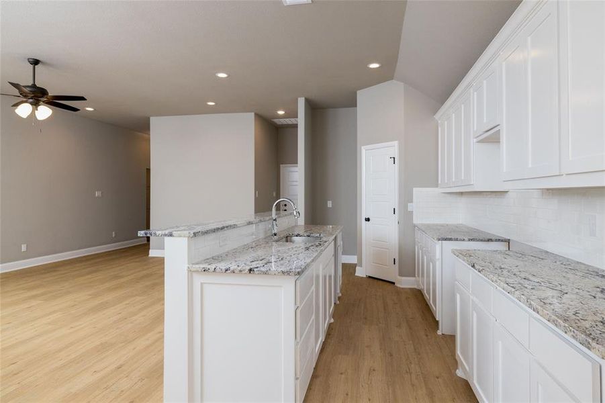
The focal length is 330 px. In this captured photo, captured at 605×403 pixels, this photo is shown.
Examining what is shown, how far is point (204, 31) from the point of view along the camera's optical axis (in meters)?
3.38

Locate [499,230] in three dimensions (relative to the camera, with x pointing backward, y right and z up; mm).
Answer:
(-3143, 1893, -275)

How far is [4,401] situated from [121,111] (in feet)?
18.8

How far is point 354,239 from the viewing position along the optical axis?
6375 mm

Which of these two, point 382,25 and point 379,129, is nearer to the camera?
point 382,25

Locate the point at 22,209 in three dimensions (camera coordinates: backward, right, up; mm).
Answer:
(-5789, -4963, -149)

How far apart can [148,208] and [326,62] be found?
7.13 m

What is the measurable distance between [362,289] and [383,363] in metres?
2.07

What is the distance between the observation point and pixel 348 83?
4965 mm

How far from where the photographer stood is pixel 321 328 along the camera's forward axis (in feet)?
8.45

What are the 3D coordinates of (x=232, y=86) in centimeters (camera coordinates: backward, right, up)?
(-508, -109, 179)

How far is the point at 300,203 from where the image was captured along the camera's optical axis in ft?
18.2

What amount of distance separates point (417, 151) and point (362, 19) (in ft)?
7.09

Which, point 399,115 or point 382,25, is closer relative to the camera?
point 382,25

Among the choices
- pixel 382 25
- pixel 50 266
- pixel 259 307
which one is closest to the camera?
pixel 259 307

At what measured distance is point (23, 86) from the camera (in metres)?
3.75

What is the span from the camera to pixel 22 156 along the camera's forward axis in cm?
577

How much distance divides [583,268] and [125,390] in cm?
288

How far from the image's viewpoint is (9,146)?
557 centimetres

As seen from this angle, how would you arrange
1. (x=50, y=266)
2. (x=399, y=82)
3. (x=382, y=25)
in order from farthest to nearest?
(x=50, y=266)
(x=399, y=82)
(x=382, y=25)

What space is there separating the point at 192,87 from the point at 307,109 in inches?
77.0

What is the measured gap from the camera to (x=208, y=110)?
6.51 m

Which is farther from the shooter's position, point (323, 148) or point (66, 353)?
point (323, 148)
